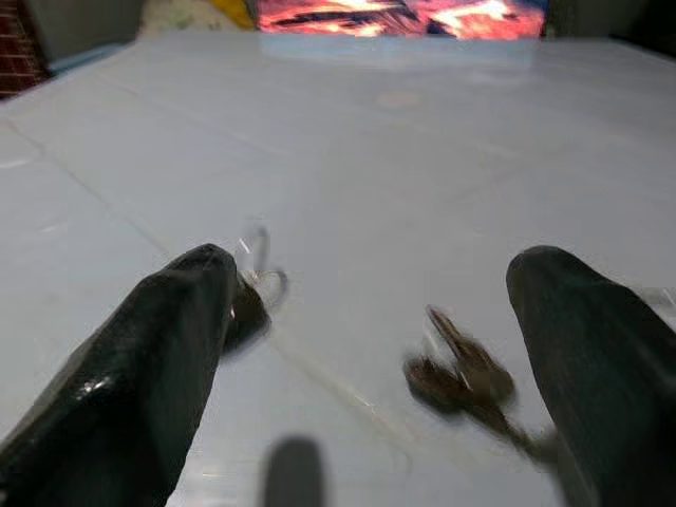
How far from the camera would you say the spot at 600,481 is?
The depth is 69 millimetres.
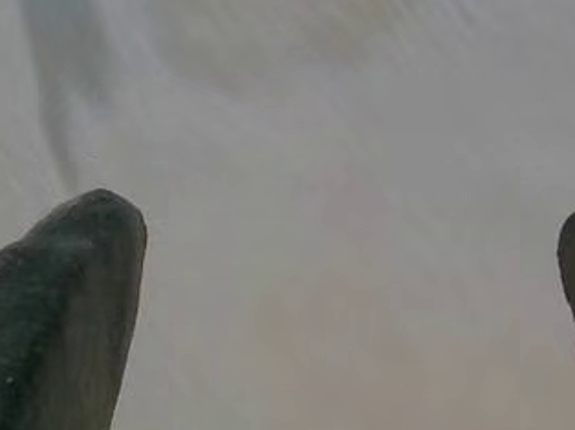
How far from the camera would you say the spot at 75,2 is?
The depth is 197 millimetres.
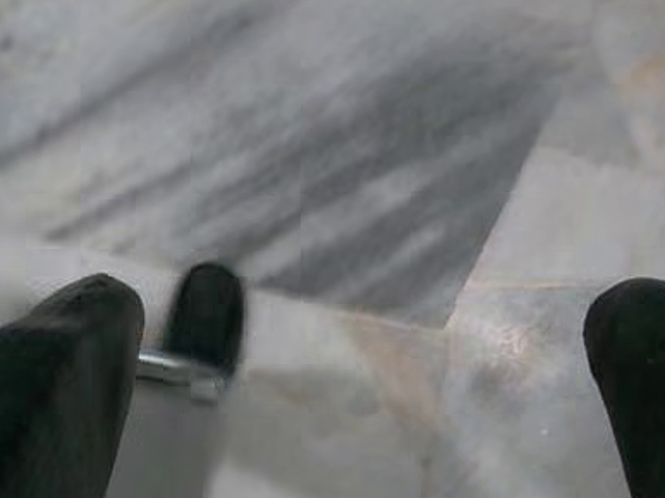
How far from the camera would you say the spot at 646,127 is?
The depth is 683 millimetres.
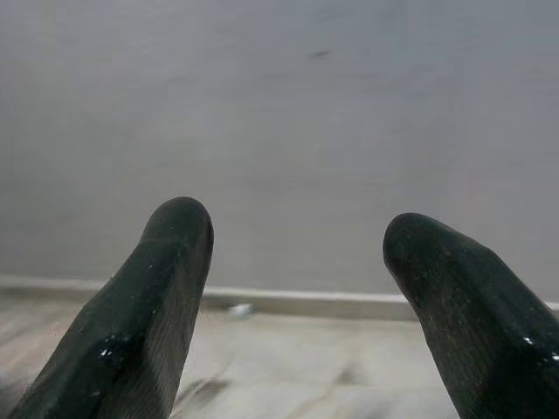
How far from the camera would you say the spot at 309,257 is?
The depth is 831 millimetres.
